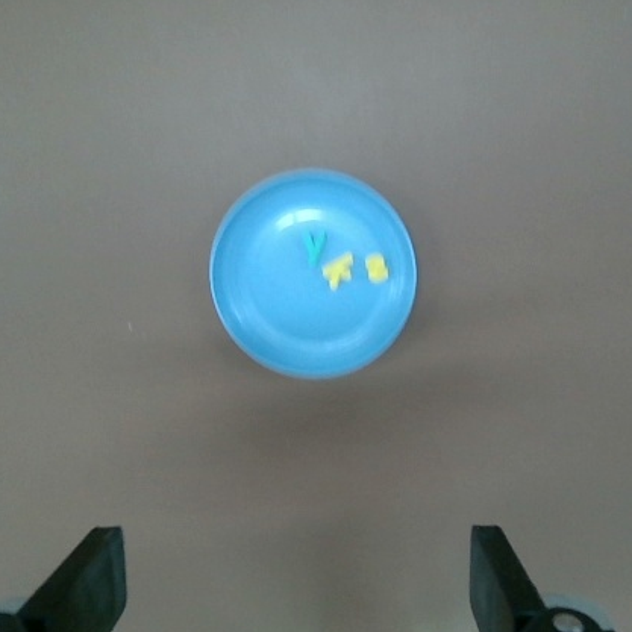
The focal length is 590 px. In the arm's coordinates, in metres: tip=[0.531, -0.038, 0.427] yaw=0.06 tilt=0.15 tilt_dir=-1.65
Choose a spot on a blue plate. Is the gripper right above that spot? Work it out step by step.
Blue plate: at (312, 261)
Going straight down, the gripper lands at: (335, 277)
Error right in the image ≈ -0.021 m
Error up in the image ≈ 0.016 m
Image right, in the arm's axes = (cos(yaw), sin(yaw)) = (cos(0.06), sin(0.06)) = (0.998, 0.060)
Image up, in the arm's axes = (-sin(yaw), cos(yaw)) = (-0.060, 0.998)
Move = error right × image right + error up × image up = -0.021 × (0.998, 0.060) + 0.016 × (-0.060, 0.998) = (-0.022, 0.015) m
Target = tip + move = (0.531, -0.038) + (-0.022, 0.015) = (0.509, -0.023) m
Length of the move = √((-0.022)² + 0.015²) = 0.027 m
Lined up (within 0.02 m)? 0.027 ≥ 0.02, so no
